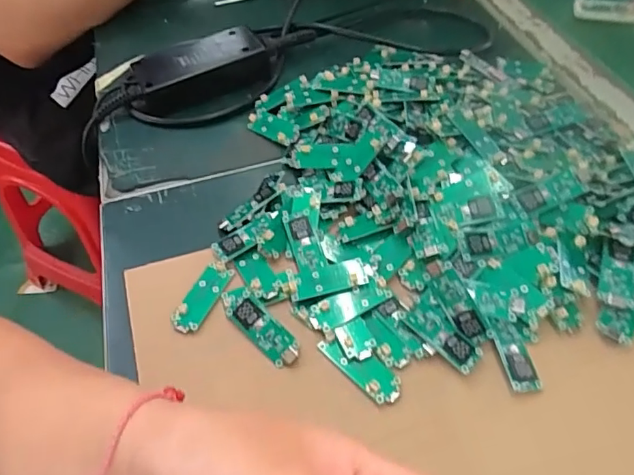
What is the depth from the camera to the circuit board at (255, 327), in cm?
31.5
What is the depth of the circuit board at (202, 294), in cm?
33.1
